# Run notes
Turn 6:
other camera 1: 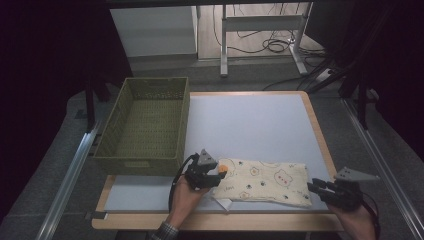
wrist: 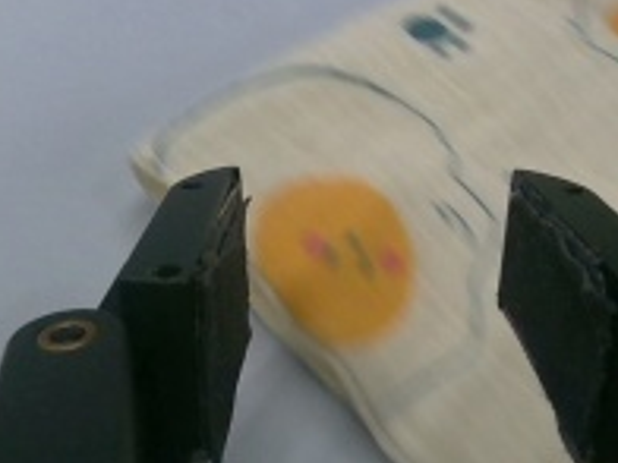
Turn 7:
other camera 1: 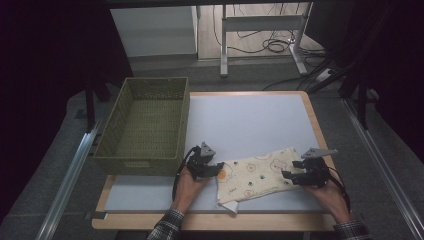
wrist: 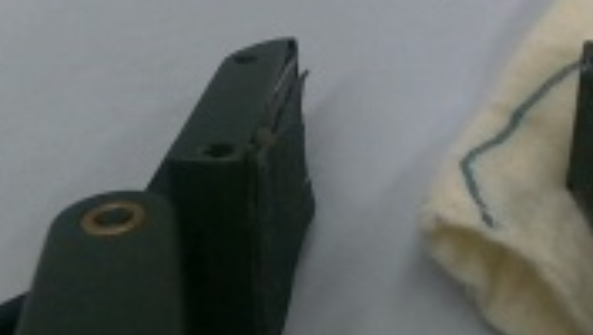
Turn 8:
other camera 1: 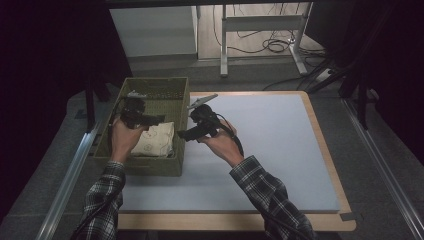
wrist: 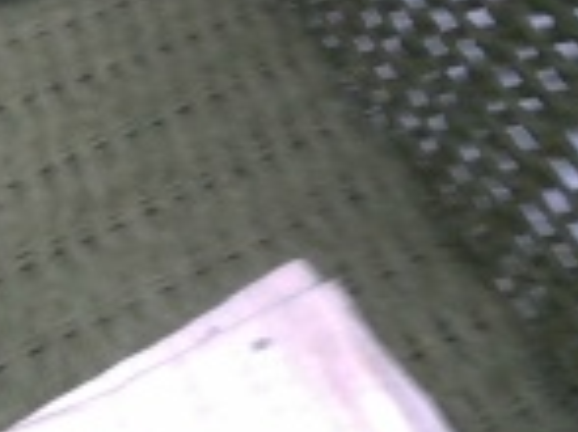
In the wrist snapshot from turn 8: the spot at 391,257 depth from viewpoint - 24.9 cm
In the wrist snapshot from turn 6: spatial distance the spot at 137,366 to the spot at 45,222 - 8.4 cm
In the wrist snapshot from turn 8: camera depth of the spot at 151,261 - 24.3 cm
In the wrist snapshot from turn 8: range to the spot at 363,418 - 19.9 cm
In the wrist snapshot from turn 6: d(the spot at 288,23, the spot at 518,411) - 11.8 cm
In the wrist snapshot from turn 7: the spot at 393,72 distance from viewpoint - 11.7 cm
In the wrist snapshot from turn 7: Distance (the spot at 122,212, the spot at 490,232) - 4.9 cm
